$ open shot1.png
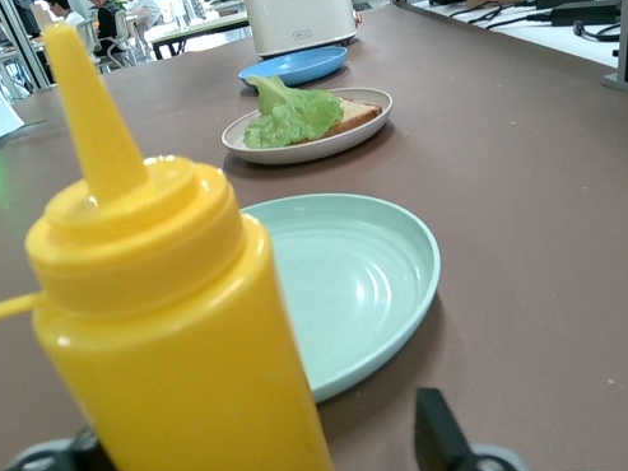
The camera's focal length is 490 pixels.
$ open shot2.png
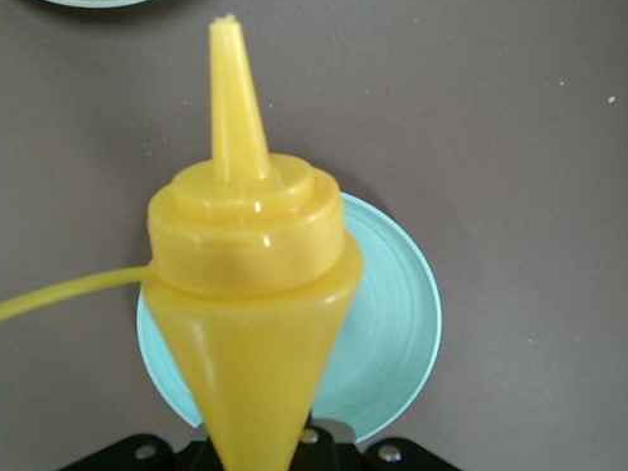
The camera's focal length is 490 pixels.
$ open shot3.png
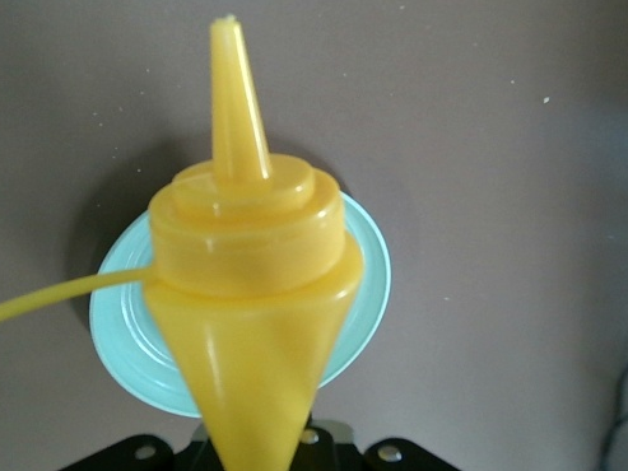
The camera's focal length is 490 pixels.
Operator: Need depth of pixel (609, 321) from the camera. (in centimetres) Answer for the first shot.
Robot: 23.7 cm
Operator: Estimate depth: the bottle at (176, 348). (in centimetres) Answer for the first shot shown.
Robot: 8.0 cm
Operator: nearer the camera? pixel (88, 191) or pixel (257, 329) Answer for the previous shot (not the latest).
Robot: pixel (257, 329)
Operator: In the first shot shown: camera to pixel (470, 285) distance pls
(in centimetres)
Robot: 28.3 cm
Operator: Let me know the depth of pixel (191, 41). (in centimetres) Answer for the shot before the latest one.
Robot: 29.7 cm
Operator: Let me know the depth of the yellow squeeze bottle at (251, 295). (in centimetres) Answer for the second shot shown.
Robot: 9.1 cm
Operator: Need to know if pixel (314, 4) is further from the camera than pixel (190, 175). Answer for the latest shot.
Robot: yes
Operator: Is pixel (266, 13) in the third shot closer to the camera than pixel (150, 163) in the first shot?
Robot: no
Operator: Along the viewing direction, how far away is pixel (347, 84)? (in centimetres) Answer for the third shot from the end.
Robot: 75.8 cm
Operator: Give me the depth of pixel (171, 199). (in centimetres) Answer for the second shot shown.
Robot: 9.9 cm
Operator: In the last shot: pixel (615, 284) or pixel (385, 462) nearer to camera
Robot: pixel (385, 462)
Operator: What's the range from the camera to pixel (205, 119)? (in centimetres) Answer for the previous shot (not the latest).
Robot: 31.1 cm
